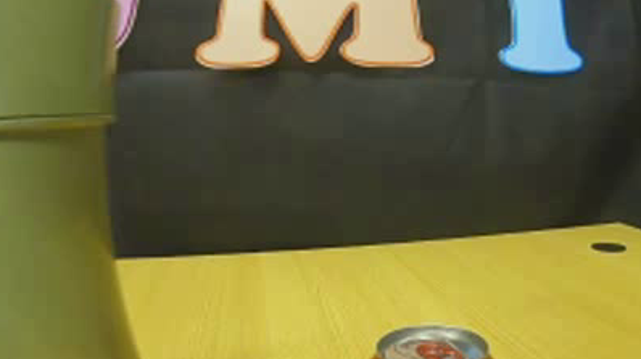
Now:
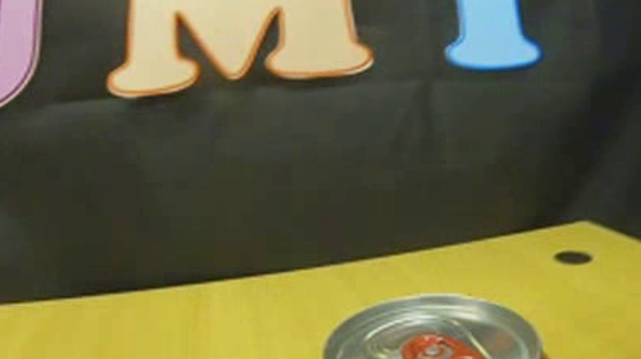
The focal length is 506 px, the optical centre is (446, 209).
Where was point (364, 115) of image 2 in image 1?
[424, 106]
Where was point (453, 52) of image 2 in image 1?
[506, 55]
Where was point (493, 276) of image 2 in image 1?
[534, 259]
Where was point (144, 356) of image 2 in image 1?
[201, 301]
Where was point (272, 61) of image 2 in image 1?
[346, 50]
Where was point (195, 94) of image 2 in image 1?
[275, 72]
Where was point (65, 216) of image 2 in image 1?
[133, 174]
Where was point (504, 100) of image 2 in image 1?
[550, 103]
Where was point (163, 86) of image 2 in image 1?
[247, 61]
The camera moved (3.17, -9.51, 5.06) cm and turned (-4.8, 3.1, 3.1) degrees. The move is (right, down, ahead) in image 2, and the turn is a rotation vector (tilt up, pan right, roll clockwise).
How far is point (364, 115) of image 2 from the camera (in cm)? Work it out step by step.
Match in image 1: (424, 106)
Lens distortion: too large to triangulate
Estimated depth: about 72.4 cm
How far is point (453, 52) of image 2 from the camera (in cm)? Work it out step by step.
Match in image 1: (506, 55)
Lens distortion: too large to triangulate
Estimated depth: about 75.4 cm
